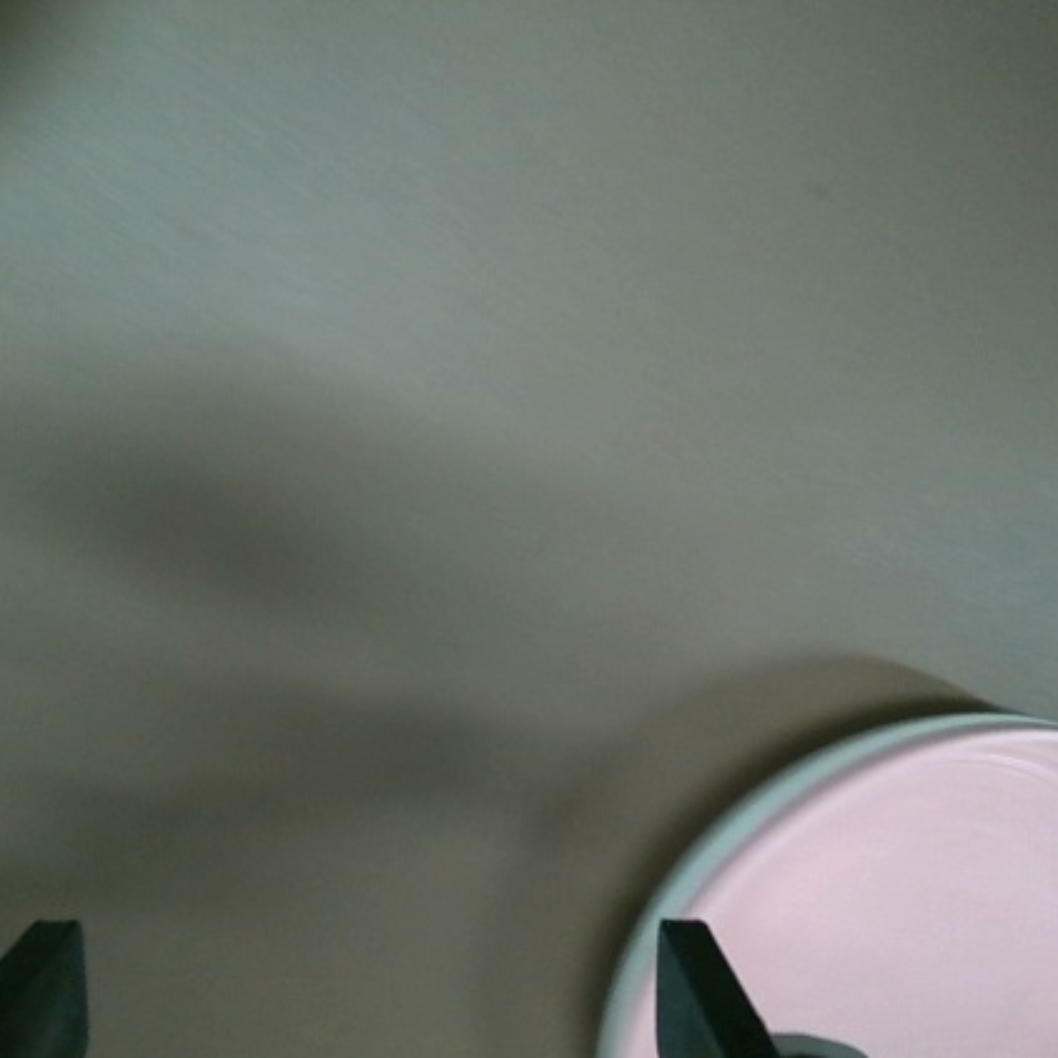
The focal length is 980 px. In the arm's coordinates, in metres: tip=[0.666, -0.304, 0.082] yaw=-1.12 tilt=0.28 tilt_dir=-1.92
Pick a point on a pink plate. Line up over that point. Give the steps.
Pink plate: at (981, 901)
Where the gripper would land: (322, 718)
Offset right in the picture ≈ 0.193 m
Offset up in the picture ≈ -0.076 m
Picture right, in the arm's axes = (cos(yaw), sin(yaw)) = (cos(-1.12), sin(-1.12)) = (0.436, -0.900)
Picture up, in the arm's axes = (-sin(yaw), cos(yaw)) = (0.900, 0.436)
Move = offset right · picture right + offset up · picture up = 0.193 · (0.436, -0.900) + (-0.076) · (0.900, 0.436) = (0.016, -0.207) m
Goal = tip + move = (0.666, -0.304) + (0.016, -0.207) = (0.682, -0.511) m
Length of the move = √(0.016² + (-0.207)²) = 0.208 m
Lined up to begin with (within 0.02 m)? 0.208 ≥ 0.02, so no
